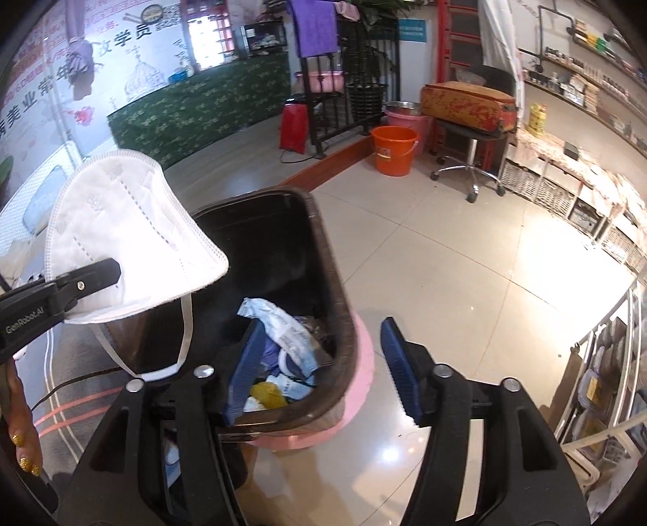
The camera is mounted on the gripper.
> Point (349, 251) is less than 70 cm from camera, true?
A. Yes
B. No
B
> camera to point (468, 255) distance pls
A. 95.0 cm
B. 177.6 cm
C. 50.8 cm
A
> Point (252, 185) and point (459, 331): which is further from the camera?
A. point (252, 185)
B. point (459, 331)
A
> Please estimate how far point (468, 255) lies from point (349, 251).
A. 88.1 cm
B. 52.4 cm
B
